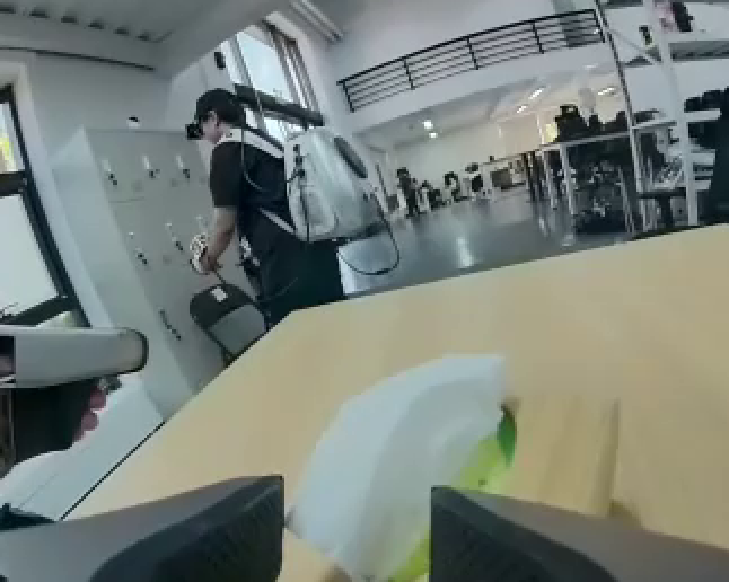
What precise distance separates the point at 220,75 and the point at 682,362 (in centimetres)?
412.5

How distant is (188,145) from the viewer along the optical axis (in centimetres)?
205.6

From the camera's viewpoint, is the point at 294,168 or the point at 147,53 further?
the point at 147,53

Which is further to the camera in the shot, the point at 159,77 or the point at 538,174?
the point at 538,174

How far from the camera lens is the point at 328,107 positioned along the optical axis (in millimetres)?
4822

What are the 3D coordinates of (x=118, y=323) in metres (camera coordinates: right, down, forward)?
(-1.415, 0.166, 1.718)

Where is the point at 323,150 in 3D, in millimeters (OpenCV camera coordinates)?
(-144, -502, 1176)

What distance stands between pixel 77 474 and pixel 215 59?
382.2 cm

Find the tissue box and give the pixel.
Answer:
(572, 450)

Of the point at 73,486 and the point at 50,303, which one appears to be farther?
the point at 50,303

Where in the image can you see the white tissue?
[398, 441]

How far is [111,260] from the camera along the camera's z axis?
1580 millimetres

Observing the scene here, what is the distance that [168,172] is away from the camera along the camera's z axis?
1862mm

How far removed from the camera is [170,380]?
174.6cm

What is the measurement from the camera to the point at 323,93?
15.705 feet

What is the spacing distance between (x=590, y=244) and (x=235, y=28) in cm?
295.0

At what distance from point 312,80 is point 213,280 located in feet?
13.68

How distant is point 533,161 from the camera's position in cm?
400.2

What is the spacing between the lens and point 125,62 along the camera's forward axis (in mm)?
2008
